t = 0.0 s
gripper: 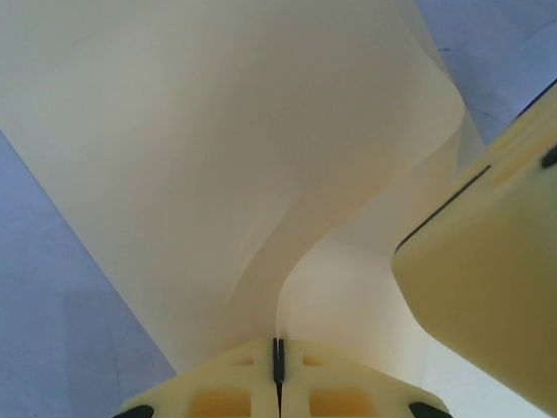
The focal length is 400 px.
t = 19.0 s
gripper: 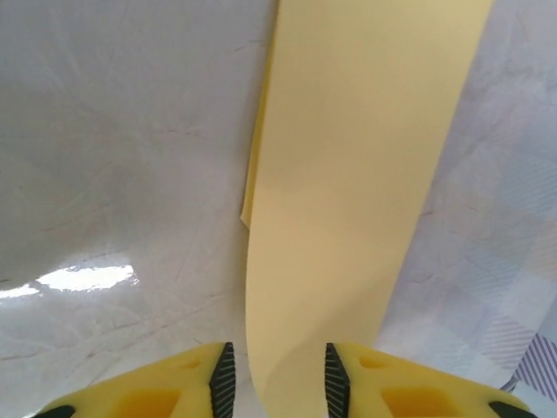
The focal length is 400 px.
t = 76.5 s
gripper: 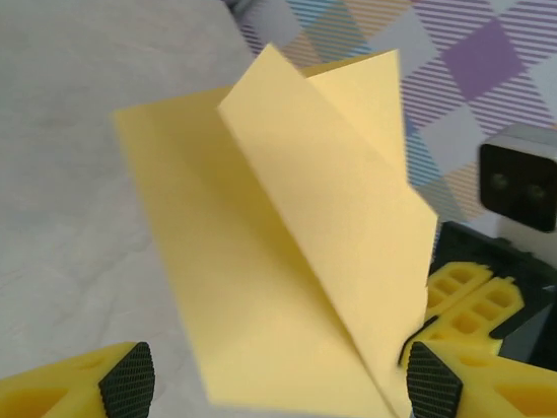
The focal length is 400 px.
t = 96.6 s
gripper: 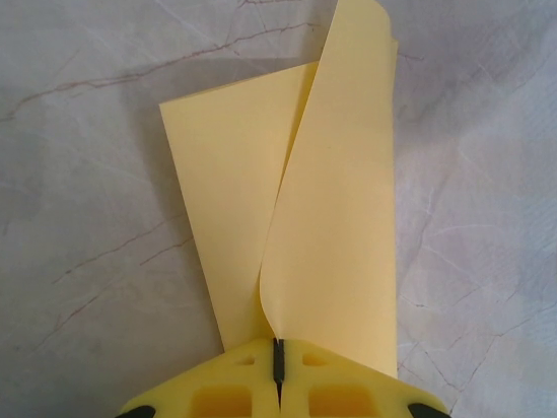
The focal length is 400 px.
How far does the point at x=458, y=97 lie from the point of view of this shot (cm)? I'd say 14.0 centimetres.
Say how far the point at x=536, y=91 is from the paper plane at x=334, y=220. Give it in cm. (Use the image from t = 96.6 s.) My estimate is 14.8 centimetres.
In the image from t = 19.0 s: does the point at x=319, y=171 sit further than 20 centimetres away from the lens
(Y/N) N.
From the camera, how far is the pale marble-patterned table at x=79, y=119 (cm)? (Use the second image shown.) 8.7 centimetres.
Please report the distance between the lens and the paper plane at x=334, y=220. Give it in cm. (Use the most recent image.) It's 10.2 centimetres away.
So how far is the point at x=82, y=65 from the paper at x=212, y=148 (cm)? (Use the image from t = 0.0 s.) Roughly 3.1 centimetres in a straight line.
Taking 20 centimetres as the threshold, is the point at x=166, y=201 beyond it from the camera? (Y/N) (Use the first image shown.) N.
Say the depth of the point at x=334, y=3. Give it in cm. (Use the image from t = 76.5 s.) 69.0 centimetres, roughly.
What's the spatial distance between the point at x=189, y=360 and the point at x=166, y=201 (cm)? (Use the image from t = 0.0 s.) My estimate is 3.7 centimetres.
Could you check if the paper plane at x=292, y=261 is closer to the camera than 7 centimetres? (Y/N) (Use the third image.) N.
